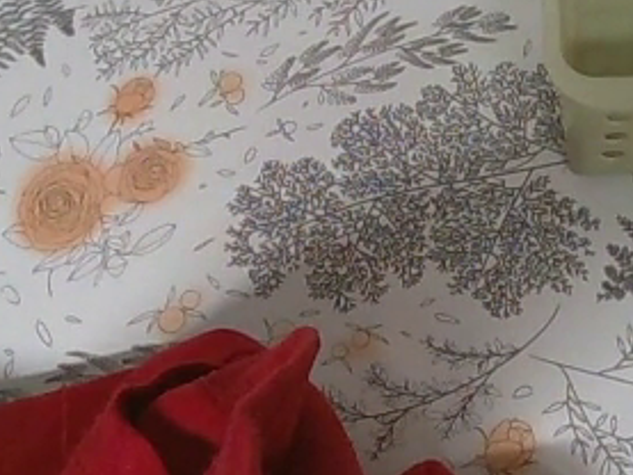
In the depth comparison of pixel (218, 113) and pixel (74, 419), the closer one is pixel (74, 419).
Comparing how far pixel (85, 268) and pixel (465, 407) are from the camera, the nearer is pixel (465, 407).
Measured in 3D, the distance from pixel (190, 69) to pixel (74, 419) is 16.0 cm.
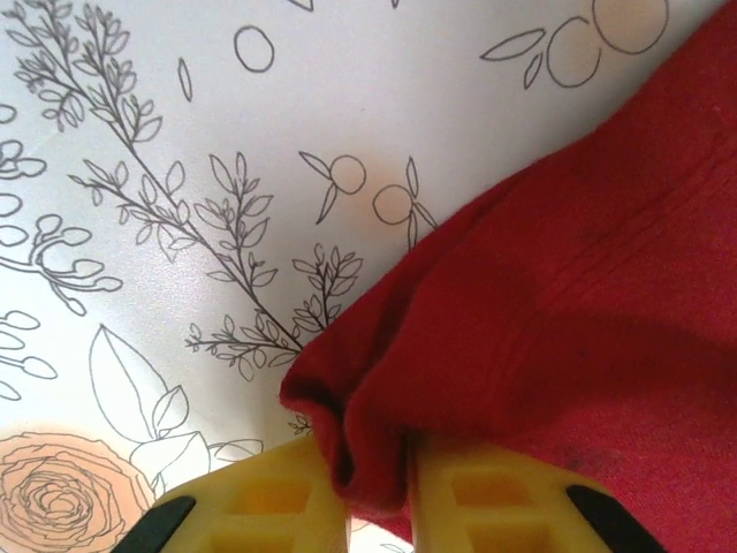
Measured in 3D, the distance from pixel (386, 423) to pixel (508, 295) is 3.1 cm.
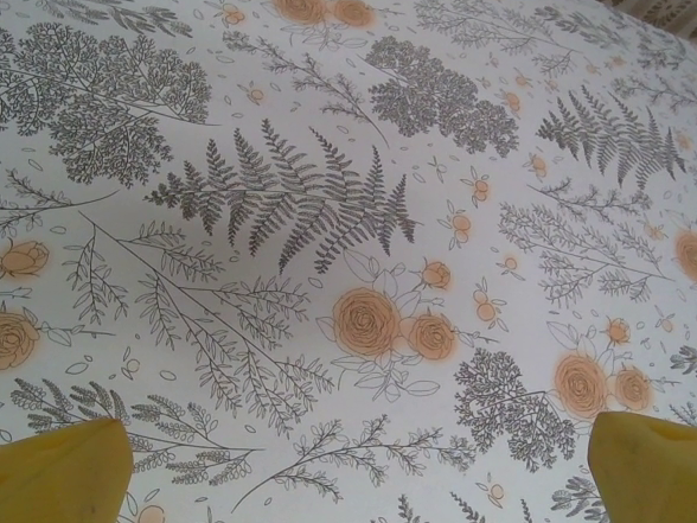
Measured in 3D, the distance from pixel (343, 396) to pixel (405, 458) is 4.6 cm.
